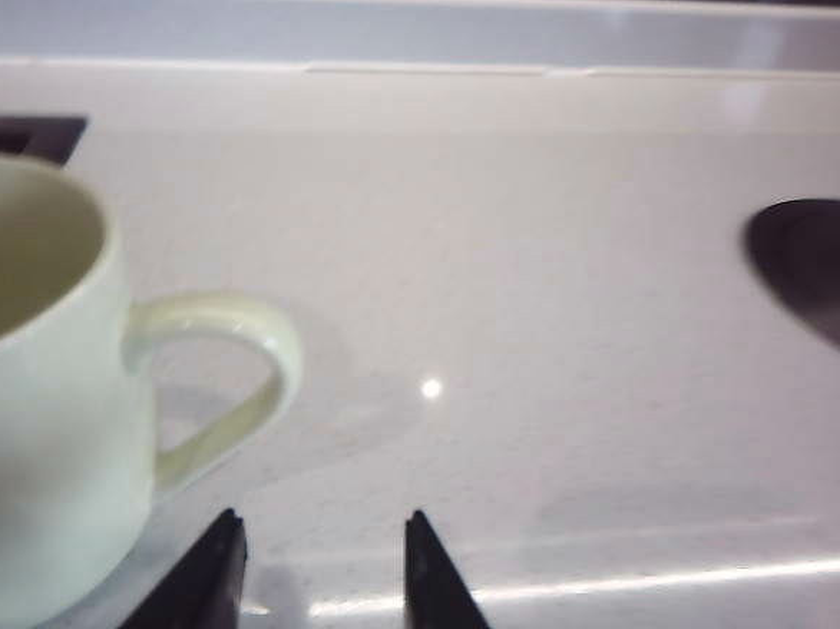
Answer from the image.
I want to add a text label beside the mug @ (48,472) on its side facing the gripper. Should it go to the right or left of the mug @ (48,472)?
right
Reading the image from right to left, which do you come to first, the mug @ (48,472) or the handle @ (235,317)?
the handle
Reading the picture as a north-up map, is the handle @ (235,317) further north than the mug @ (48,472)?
yes
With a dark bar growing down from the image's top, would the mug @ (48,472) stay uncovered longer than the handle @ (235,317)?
yes
